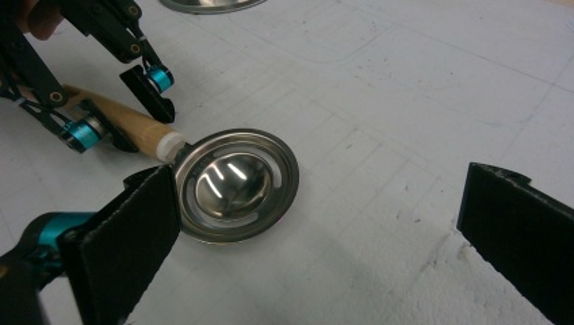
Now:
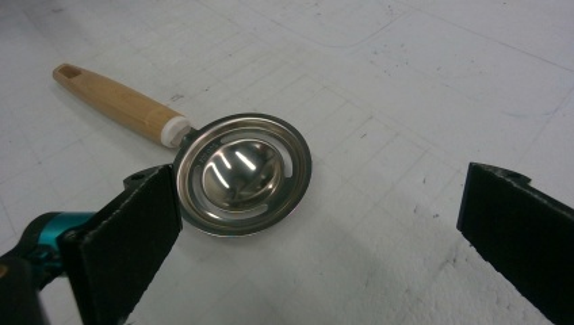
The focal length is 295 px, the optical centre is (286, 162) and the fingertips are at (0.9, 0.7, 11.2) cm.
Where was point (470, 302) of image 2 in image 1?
[449, 301]
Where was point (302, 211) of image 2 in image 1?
[291, 220]
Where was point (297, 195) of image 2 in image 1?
[285, 203]
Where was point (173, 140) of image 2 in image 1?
[169, 155]
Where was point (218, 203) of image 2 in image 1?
[211, 213]
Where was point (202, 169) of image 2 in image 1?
[196, 181]
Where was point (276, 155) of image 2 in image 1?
[266, 166]
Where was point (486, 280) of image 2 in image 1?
[465, 281]
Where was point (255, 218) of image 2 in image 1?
[246, 226]
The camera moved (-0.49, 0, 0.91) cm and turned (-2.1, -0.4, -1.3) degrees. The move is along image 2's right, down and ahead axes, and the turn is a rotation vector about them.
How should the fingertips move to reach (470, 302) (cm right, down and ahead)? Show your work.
Same point in image 1: (449, 301)
Lens distortion: small
With the camera's turn undone = (449, 301) rotated by (2.1, 0.4, 1.3) degrees = (446, 292)
Disparity in x = 446 - 470 = -24 px
Pixels from centre = 446 - 286 = 160 px
Depth = (focal length · move right - pixels from centre · move ahead) / disparity = (295 · (-0.49) - 160 · 0.91) / (-24) = (-144.55 - 145.6) / (-24) = -290.15 / (-24) = 12.1 cm
Right of the camera = (x - centre x) · depth / focal length = (470 - 286) · 12.1 / 295 = 7.5 cm
Down from the camera = (y - centre y) · depth / focal length = (302 - 162) · 12.1 / 295 = 5.7 cm
From the fingertips = (right, down, depth) - fingertips = (7.5, 5.7, 12.1) - (0.9, 0.7, 11.2) = (6.6, 5.0, 0.9) cm
Between the fingers? no
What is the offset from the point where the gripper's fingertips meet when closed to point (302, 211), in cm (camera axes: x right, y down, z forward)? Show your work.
Same point in image 1: (291, 220)
Lens distortion: small
With the camera's turn undone = (291, 220) rotated by (2.1, 0.4, 1.3) degrees = (292, 209)
Disparity in x = 292 - 302 = -10 px
Pixels from centre = 292 - 286 = 6 px
Depth = (focal length · move right - pixels from centre · move ahead) / disparity = (295 · (-0.49) - 6 · 0.91) / (-10) = (-144.55 - 5.46) / (-10) = -150.01 / (-10) = 15.0 cm
Right of the camera = (x - centre x) · depth / focal length = (302 - 286) · 15.0 / 295 = 0.8 cm
Down from the camera = (y - centre y) · depth / focal length = (211 - 162) · 15.0 / 295 = 2.5 cm
From the fingertips = (right, down, depth) - fingertips = (0.8, 2.5, 15.0) - (0.9, 0.7, 11.2) = (-0.1, 1.8, 3.8) cm
Between the fingers? no
